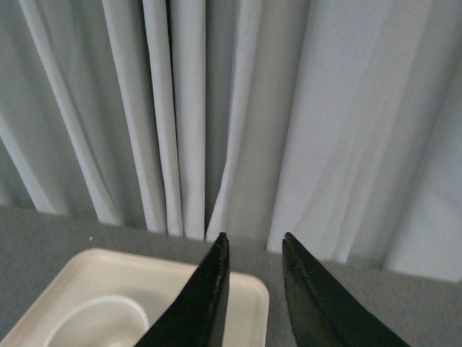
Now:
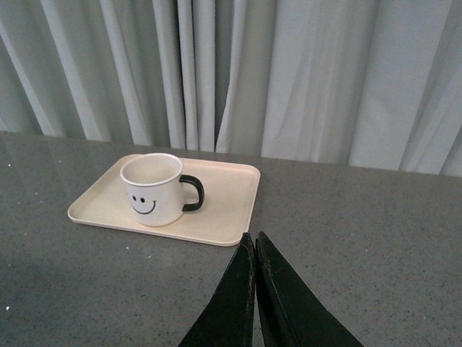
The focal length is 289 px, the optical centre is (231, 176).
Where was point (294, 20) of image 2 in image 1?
[328, 88]
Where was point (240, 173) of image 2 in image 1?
[239, 287]
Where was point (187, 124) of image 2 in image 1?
[167, 206]
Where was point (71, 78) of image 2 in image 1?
[7, 140]
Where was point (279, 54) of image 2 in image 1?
[301, 132]
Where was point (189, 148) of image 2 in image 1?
[170, 233]
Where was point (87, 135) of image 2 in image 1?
[37, 206]
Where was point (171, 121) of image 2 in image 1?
[145, 201]
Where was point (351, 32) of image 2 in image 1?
[412, 105]
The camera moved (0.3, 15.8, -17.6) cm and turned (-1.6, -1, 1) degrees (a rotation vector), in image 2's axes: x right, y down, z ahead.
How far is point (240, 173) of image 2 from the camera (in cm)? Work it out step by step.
Same point in image 1: (239, 287)
Lens distortion: small
Without the rotation = (239, 287) rotated by (1.6, 1, -1) degrees = (246, 278)
Parallax in y = 278 - 173 = 105 px
Pixels from centre = 278 - 176 = 102 px
Depth = (focal length * move down - pixels from centre * move ahead) / parallax = (289 * 15.8 - 102 * (-17.6)) / 105 = (4566.2 - (-1795.2)) / 105 = 6361.4 / 105 = 60.6 cm
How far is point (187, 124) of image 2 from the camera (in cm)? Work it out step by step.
Same point in image 1: (167, 206)
Lens distortion: small
Without the rotation = (167, 206) rotated by (1.6, 1, -1) degrees = (173, 199)
Parallax in y = 199 - 124 = 75 px
Pixels from centre = 199 - 176 = 23 px
Depth = (focal length * move down - pixels from centre * move ahead) / parallax = (289 * 15.8 - 23 * (-17.6)) / 75 = (4566.2 - (-404.8)) / 75 = 4971 / 75 = 66.3 cm
